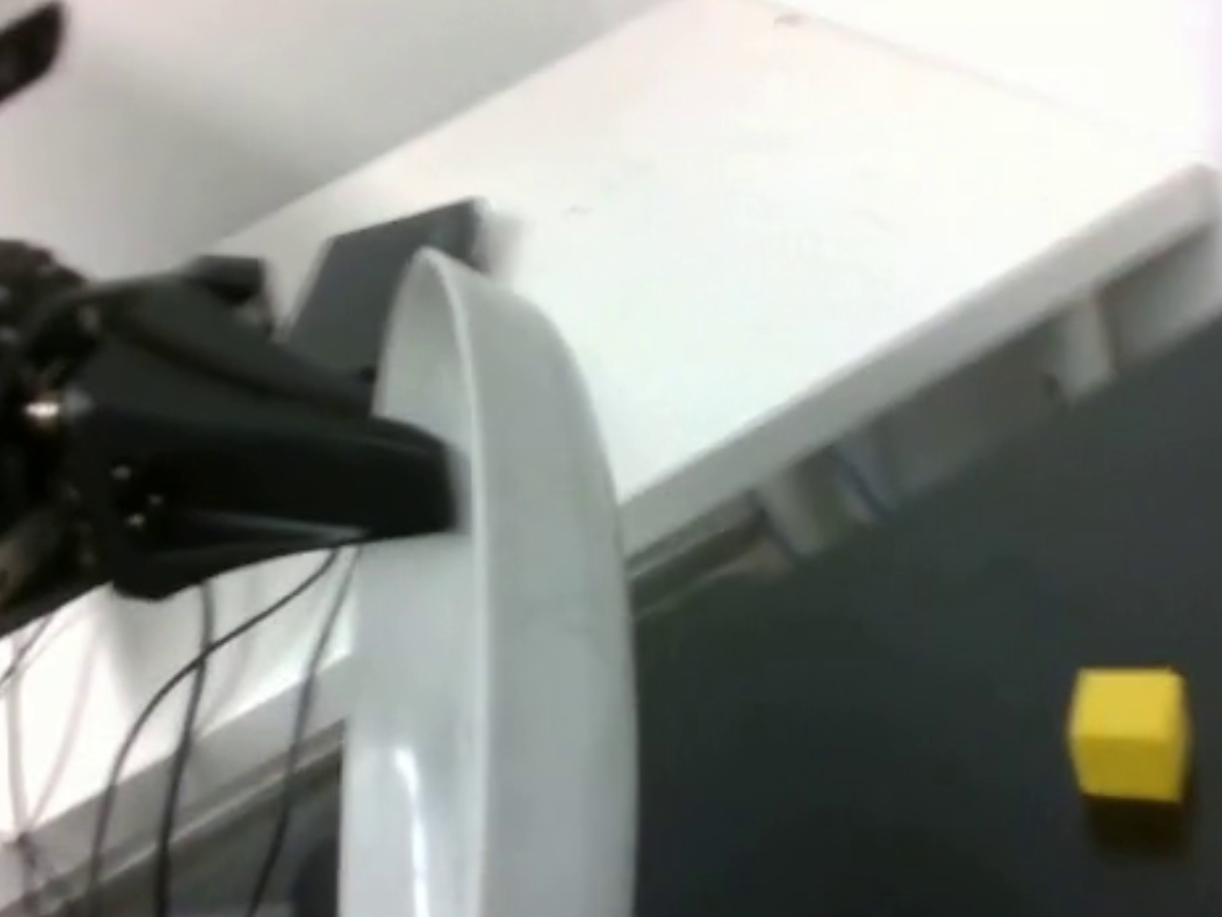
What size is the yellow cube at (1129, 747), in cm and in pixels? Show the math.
Physical span ≈ 5.0 cm
Endpoints: (1129, 670), (1129, 799)
Span in the image = 799 - 670 = 129 px
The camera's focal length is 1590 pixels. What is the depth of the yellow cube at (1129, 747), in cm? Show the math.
Depth = focal length × physical span / span in the image = 1590 × 5.0 / 129 = 61.6 cm
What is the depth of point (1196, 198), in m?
0.917
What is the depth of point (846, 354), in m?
0.886
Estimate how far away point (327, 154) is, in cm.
144.4
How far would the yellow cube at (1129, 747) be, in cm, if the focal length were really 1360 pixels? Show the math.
Depth = focal length × physical span / span in the image = 1360 × 5.0 / 129 = 52.7 cm
